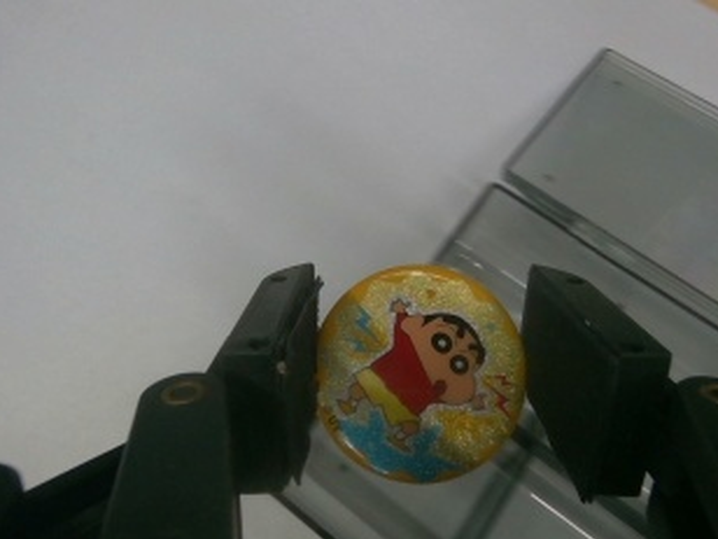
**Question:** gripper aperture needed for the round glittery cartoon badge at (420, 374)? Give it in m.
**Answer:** 0.035 m.

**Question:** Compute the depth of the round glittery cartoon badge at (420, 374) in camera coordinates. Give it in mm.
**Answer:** 85 mm.

